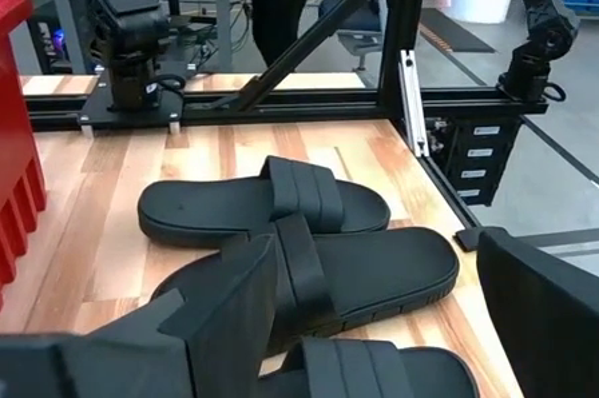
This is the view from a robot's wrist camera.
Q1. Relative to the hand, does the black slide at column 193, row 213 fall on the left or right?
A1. Left.

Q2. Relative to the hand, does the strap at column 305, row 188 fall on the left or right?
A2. Left.

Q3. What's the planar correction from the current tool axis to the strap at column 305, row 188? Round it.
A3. 5 centimeters left; 9 centimeters down.

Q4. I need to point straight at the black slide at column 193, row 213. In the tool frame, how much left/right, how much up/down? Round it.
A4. 15 centimeters left; 11 centimeters down.

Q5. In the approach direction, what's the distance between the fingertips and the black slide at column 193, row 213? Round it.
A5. 27 centimeters.

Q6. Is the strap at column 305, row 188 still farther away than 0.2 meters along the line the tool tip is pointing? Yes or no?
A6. Yes.

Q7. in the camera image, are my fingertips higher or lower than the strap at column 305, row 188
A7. Lower.

